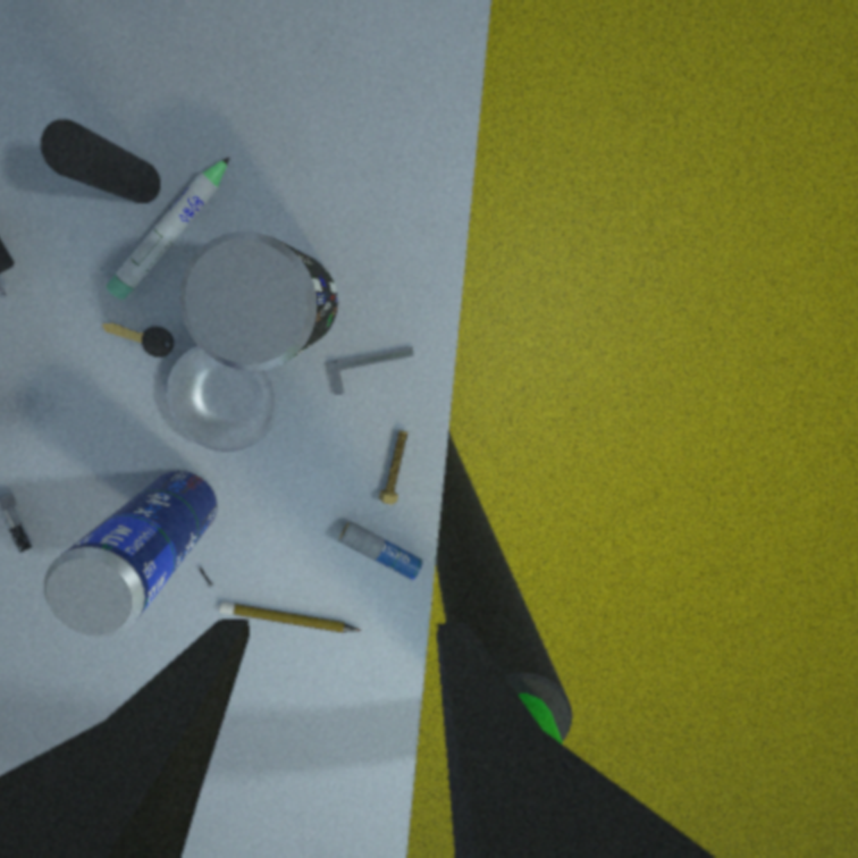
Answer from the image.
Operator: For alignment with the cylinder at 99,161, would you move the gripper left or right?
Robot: left
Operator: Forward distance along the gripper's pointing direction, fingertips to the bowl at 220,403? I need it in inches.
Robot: 10.9 in
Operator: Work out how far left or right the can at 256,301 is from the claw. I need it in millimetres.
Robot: left: 55 mm
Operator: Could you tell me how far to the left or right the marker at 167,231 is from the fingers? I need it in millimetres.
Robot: left: 139 mm
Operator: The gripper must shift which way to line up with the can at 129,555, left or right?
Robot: left
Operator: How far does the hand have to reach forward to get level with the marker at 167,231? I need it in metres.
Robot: 0.271 m
